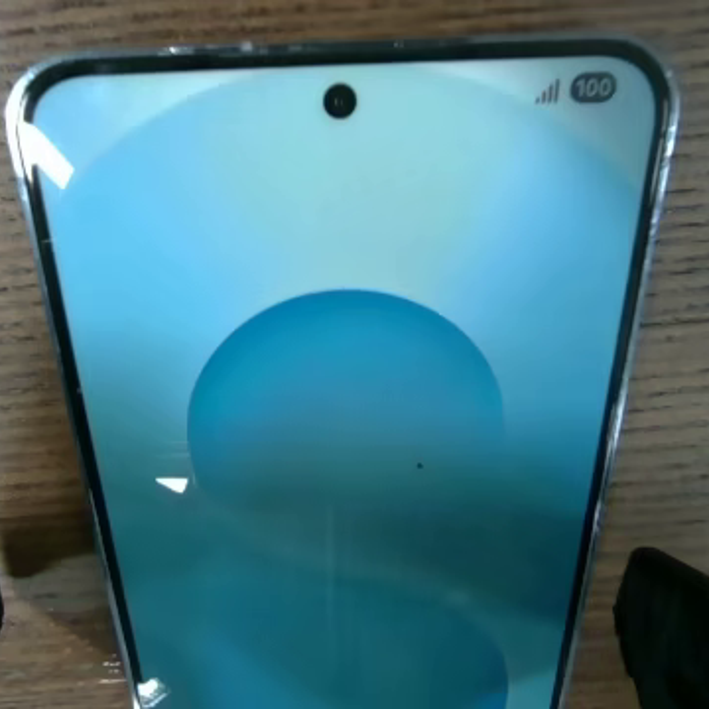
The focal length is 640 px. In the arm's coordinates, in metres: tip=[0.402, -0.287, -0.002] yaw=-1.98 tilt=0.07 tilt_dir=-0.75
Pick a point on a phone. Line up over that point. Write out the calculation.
Phone: at (341, 219)
Spot straight below the gripper: (307, 574)
Error right in the picture ≈ 0.004 m
Error up in the picture ≈ 0.053 m
Picture right, in the arm's axes = (cos(yaw), sin(yaw)) = (cos(-1.98), sin(-1.98)) = (-0.398, -0.917)
Picture up, in the arm's axes = (-sin(yaw), cos(yaw)) = (0.917, -0.398)
Move = error right × picture right + error up × picture up = 0.004 × (-0.398, -0.917) + 0.053 × (0.917, -0.398) = (0.047, -0.025) m
New position = tip + move = (0.402, -0.287) + (0.047, -0.025) = (0.449, -0.312) m
Distance to move = √(0.047² + (-0.025)²) = 0.053 m
Lined up to begin with (within 0.02 m)? 0.053 ≥ 0.02, so no
